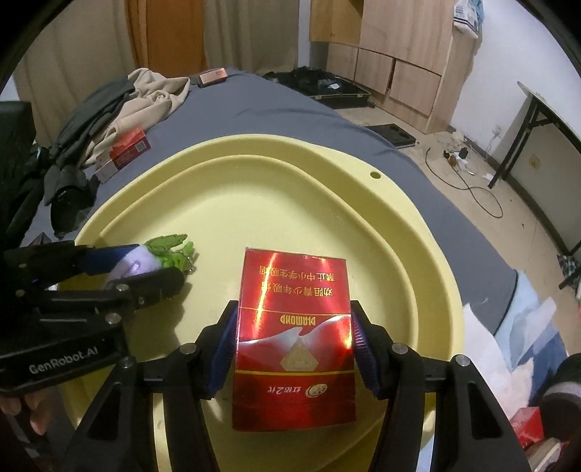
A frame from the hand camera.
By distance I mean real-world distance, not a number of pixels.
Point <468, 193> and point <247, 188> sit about 1345 mm from each other.
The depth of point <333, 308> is 105 mm.
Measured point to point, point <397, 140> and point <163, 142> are 1293 mm apart.
